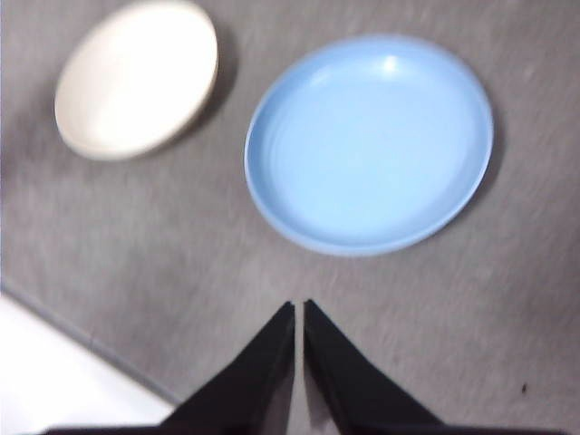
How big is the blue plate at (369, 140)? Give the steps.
Actual span: about 19.9 cm
Opposite edges: (246, 145), (491, 145)
Apparent span = 491 - 246 = 245 px
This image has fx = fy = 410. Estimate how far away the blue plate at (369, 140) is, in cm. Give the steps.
Depth = focal length * actual span / apparent span = 410 * 19.9 / 245 = 33.3 cm
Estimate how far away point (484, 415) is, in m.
0.266
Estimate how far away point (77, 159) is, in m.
0.455
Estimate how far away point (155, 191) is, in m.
0.407
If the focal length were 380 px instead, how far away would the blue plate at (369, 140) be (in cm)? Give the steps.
Depth = focal length * actual span / apparent span = 380 * 19.9 / 245 = 30.9 cm
